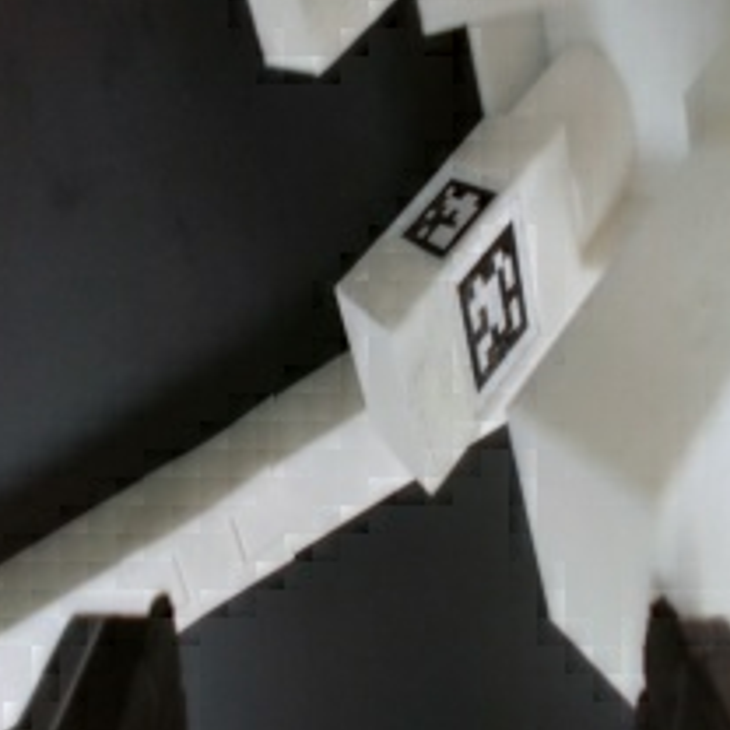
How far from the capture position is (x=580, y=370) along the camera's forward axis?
11.9cm

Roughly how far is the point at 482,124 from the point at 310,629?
0.14m

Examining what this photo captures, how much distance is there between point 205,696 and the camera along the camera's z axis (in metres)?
0.24

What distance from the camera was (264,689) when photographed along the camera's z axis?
240 mm

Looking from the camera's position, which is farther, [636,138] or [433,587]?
[433,587]

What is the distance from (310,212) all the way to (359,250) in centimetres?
1.9

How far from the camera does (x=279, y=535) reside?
7.46 inches

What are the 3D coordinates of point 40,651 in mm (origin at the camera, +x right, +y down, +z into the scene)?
(-109, 54, 189)

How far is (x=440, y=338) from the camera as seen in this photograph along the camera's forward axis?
0.474 feet

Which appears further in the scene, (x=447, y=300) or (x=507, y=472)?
(x=507, y=472)

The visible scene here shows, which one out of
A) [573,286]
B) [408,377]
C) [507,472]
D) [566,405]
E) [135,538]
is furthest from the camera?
[507,472]

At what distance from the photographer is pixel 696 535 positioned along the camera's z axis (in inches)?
4.05

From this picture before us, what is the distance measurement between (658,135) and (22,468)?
8.73 inches

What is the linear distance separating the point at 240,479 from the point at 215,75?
0.07m

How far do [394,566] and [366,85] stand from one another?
0.365 feet

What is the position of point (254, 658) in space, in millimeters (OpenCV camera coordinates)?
(-46, 69, 235)

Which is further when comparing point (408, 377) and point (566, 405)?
point (408, 377)

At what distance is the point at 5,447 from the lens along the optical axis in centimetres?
20.2

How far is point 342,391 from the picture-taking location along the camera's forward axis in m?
0.20

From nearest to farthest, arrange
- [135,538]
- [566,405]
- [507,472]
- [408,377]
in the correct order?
1. [566,405]
2. [408,377]
3. [135,538]
4. [507,472]

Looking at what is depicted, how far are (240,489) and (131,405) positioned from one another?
48 millimetres

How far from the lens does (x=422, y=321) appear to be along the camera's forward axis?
141mm

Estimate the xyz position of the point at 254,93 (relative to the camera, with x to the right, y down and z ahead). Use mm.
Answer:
(-36, -50, 182)
